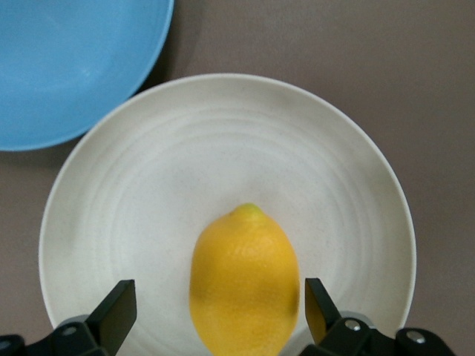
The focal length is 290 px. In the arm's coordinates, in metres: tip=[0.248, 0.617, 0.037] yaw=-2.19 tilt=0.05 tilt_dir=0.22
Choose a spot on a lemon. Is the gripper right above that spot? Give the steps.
Lemon: at (245, 285)
Going straight down, the gripper lands at: (220, 283)
Gap right in the image ≈ 0.015 m
Gap up in the image ≈ 0.002 m
Image right, in the arm's axes = (cos(yaw), sin(yaw)) = (cos(-2.19), sin(-2.19)) = (-0.580, -0.814)
Image up, in the arm's axes = (-sin(yaw), cos(yaw)) = (0.814, -0.580)
Move = gap right × image right + gap up × image up = 0.015 × (-0.580, -0.814) + 0.002 × (0.814, -0.580) = (-0.007, -0.013) m
Target = tip + move = (0.248, 0.617) + (-0.007, -0.013) = (0.241, 0.604) m
Length of the move = √((-0.007)² + (-0.013)²) = 0.015 m
Lined up (within 0.02 m)? 0.015 < 0.02, so yes
